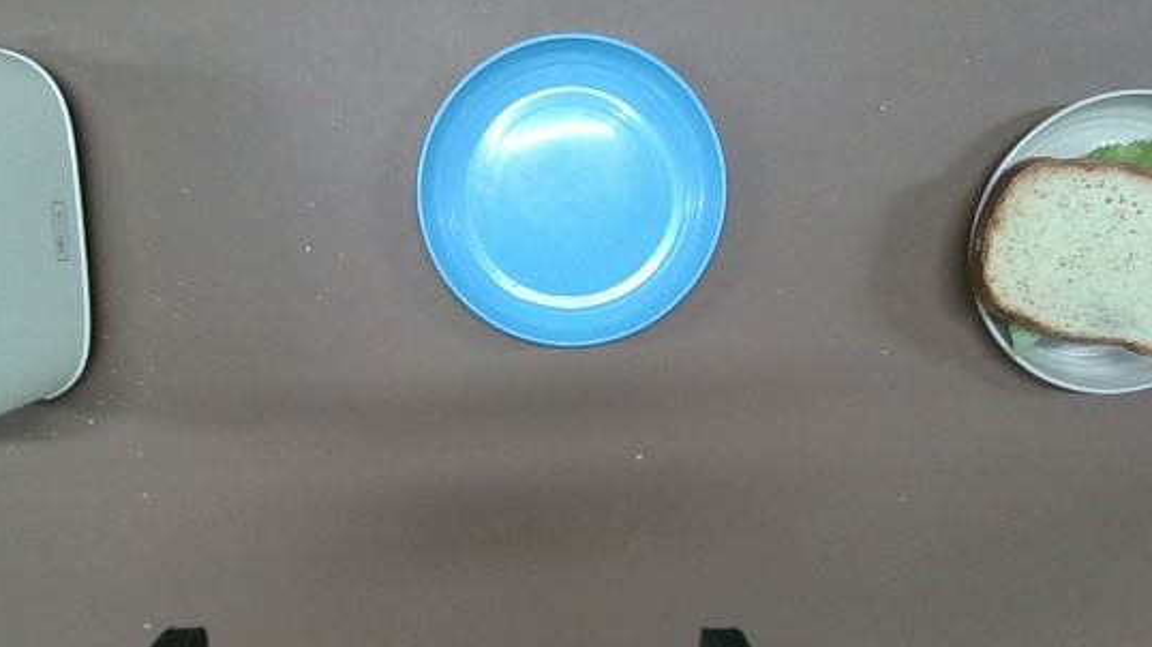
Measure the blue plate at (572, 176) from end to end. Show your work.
Real size ≈ 19.9 cm
Endpoints: (461, 299), (681, 79)
Size in the image = √((681 - 461)² + (299 - 79)²) = 311 px
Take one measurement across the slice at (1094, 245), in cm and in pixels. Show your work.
Real size ≈ 10.9 cm
Endpoints: (1073, 339), (1113, 163)
Size in the image = √((1113 - 1073)² + (339 - 163)²) = 180 px
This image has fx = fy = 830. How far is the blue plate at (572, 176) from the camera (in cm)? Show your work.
Depth = focal length × real size / size in the image = 830 × 19.9 / 311 = 53.1 cm
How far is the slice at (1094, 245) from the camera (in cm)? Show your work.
Depth = focal length × real size / size in the image = 830 × 10.9 / 180 = 50.3 cm
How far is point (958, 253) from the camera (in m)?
0.565
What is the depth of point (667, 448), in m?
0.586
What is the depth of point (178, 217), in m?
0.561
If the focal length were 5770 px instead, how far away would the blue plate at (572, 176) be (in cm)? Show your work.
Depth = focal length × real size / size in the image = 5770 × 19.9 / 311 = 369.2 cm
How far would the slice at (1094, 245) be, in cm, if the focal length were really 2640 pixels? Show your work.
Depth = focal length × real size / size in the image = 2640 × 10.9 / 180 = 159.9 cm
